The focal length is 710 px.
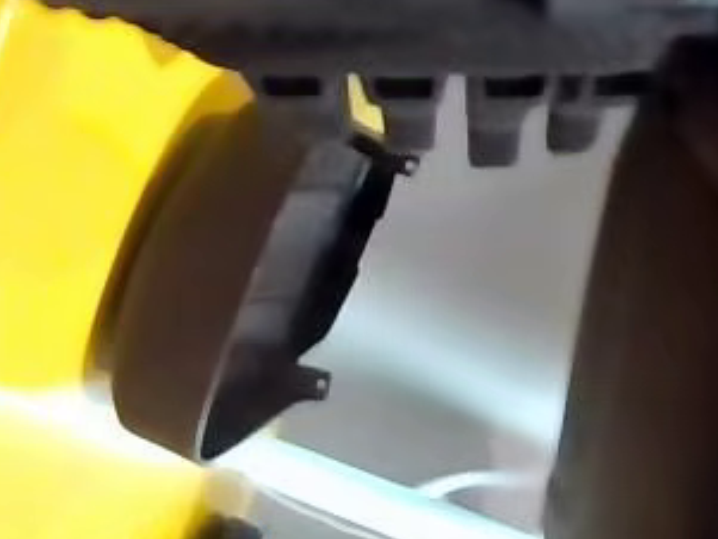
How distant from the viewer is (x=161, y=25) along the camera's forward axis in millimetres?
67

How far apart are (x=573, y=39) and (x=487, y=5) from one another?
1.1 cm

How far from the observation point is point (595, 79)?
9.1 cm

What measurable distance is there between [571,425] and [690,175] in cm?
3.0

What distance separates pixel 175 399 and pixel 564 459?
0.600 ft

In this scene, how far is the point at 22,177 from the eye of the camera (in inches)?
6.55

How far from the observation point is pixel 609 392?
6.0 centimetres

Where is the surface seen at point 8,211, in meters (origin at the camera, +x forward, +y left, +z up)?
(0.168, 0.075, 0.013)

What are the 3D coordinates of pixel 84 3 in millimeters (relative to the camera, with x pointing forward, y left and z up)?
(63, 23, 23)

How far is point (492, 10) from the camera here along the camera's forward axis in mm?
58

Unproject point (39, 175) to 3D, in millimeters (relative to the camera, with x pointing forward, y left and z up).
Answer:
(172, 71, 22)

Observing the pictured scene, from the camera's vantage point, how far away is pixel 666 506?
5.1cm

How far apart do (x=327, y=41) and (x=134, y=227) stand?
173mm

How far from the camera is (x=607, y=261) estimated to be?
6.0 centimetres

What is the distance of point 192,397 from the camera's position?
23.2 centimetres

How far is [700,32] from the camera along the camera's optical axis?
0.183ft
